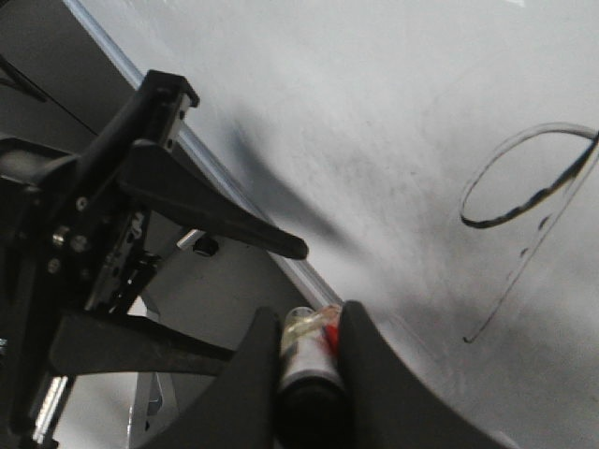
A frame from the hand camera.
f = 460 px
From where the picture was taken, the point at <386, 120> is about 20.4 cm away.
The straight-line distance between the point at <329, 339> and the point at <153, 355> is 9.9 cm.
The point at <279, 232> appears at a camera distance of 17.9 cm.
In this image, the depth of the point at <153, 355> is roughly 16.9 cm.
